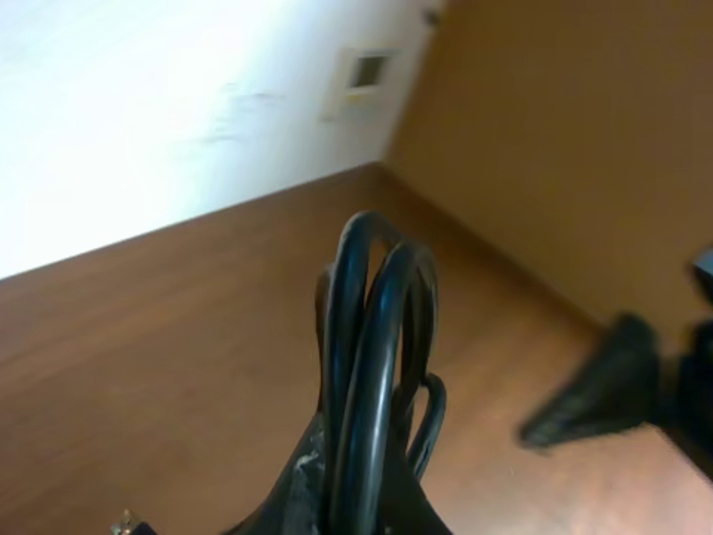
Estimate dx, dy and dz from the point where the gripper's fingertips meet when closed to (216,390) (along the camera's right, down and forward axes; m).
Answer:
(-0.156, 0.103, 0.444)

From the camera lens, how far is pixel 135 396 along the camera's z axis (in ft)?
1.65

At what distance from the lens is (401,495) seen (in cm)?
6.3

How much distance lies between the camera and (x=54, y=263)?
59.3 centimetres

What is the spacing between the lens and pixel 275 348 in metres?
0.61

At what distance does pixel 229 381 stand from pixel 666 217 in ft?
2.31

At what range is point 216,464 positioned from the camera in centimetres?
47.9

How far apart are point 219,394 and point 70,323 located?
18.8 cm

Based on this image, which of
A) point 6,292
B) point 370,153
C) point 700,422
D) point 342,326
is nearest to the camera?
point 342,326

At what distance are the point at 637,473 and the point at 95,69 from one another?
0.82 meters

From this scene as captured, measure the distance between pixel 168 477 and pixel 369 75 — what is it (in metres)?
0.69

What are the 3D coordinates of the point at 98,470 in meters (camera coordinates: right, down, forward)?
(-0.238, 0.187, 0.441)

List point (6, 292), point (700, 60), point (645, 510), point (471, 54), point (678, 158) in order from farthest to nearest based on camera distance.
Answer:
point (471, 54) → point (678, 158) → point (700, 60) → point (645, 510) → point (6, 292)

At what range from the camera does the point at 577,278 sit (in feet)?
2.88

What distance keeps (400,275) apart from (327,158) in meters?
0.85

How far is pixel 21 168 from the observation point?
0.49m

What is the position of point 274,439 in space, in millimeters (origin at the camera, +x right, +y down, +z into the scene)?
(-89, 184, 517)

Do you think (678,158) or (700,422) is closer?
(700,422)

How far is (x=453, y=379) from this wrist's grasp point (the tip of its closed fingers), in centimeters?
59.5

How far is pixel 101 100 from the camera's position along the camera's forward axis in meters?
0.51

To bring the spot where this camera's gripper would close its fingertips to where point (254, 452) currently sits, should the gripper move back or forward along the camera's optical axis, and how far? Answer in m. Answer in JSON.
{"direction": "forward", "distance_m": 0.405}

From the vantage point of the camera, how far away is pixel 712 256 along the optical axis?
0.16 meters

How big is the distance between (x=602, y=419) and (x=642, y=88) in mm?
679

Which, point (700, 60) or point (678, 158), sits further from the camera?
point (678, 158)

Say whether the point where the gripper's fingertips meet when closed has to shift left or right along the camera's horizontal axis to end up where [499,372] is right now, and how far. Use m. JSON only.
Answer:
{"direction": "right", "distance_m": 0.209}

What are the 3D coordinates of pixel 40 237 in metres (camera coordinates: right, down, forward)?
(-0.368, -0.036, 0.560)

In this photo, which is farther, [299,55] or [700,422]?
[299,55]
